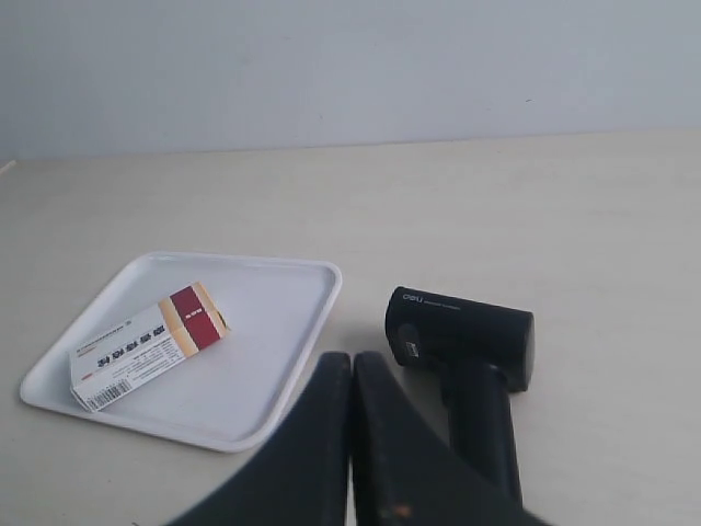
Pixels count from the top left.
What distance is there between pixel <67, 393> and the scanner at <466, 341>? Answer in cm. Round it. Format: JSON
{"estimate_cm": 36}
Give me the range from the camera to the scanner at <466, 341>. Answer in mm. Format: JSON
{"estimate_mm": 345}
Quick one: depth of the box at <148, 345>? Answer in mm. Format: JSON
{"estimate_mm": 451}
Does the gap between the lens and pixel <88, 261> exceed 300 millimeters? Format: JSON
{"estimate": true}
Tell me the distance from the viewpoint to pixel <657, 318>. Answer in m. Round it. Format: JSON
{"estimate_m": 0.39}
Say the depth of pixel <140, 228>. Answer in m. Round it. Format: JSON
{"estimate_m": 0.67}
